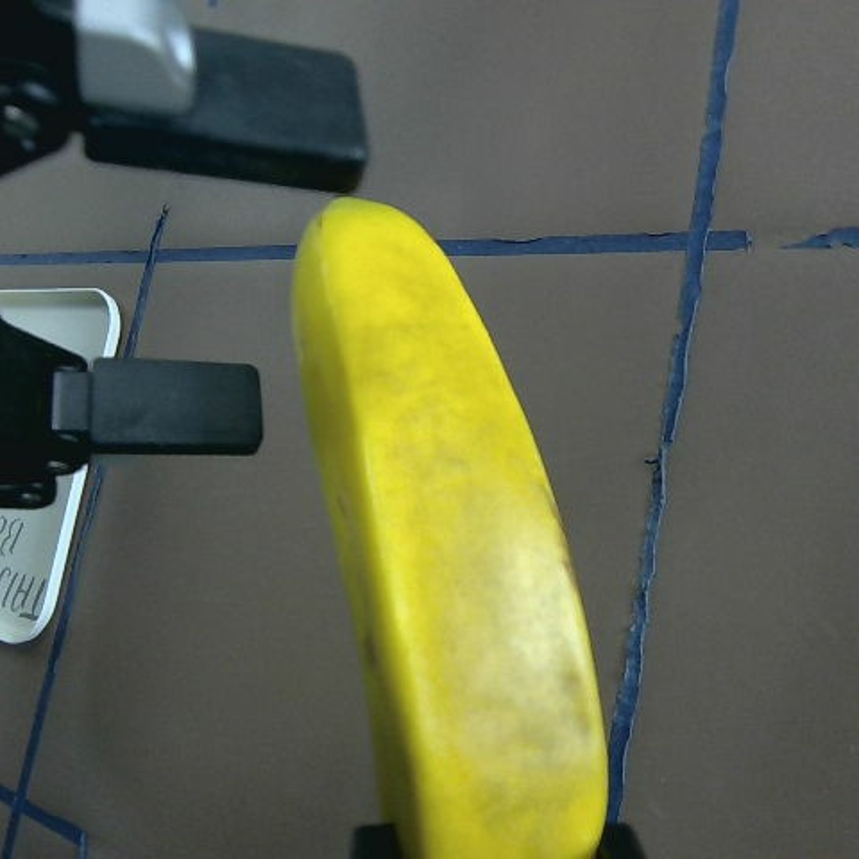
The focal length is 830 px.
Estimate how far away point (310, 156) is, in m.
0.18
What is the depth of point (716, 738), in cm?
35.9
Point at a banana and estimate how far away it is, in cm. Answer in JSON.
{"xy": [476, 661], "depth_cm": 13.1}
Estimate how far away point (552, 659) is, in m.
0.13
